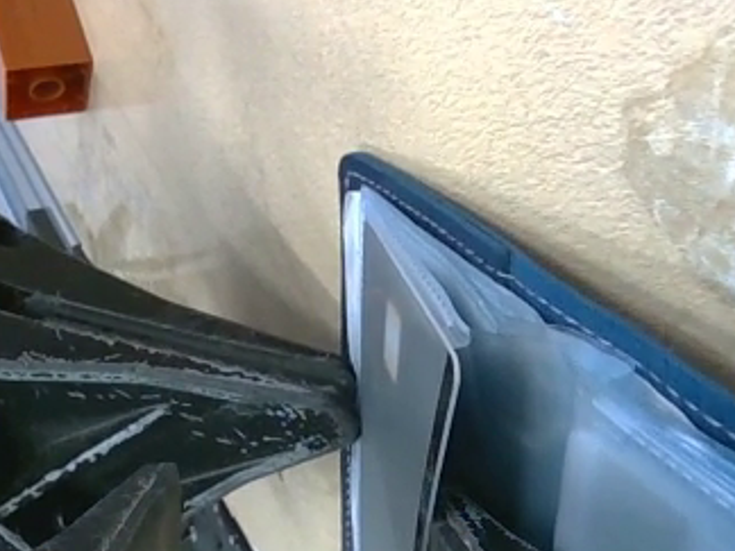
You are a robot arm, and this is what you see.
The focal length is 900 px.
Input: Find the distance between the spot at (720,261) and the camera. Answer in a sentence.
Output: It's about 4.0 inches away.
Input: Checking: how far is the spot at (656,191) from my camera right now? Tell me briefly.
Output: Roughly 4.2 inches.
Input: camera to the spot at (686,259) distance pls
Tell me briefly.
Output: Roughly 4.2 inches.
Input: How far is the spot at (150,527) located from the spot at (246,289)? Answer in a sentence.
Output: My estimate is 4.7 inches.
